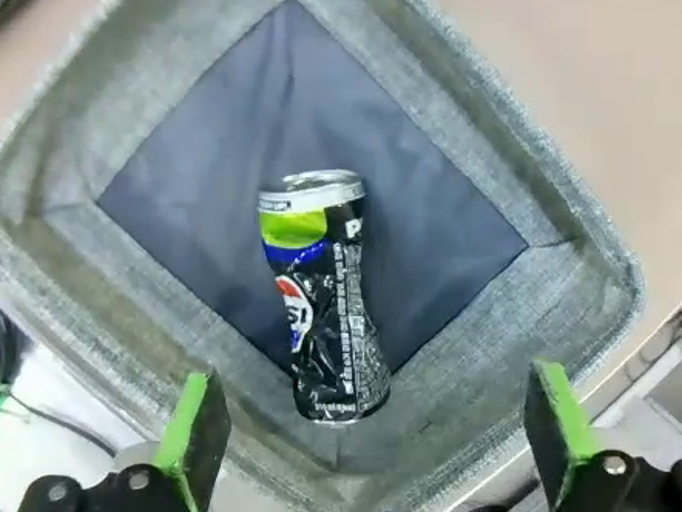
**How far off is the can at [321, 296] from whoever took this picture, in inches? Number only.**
10.9

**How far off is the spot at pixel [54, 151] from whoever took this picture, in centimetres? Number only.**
27.5

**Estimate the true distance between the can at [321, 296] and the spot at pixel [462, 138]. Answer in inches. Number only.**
4.6

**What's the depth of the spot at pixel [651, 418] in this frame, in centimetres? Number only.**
146.8

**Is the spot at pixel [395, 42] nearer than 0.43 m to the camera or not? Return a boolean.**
true

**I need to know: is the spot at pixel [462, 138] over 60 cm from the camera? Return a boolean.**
false

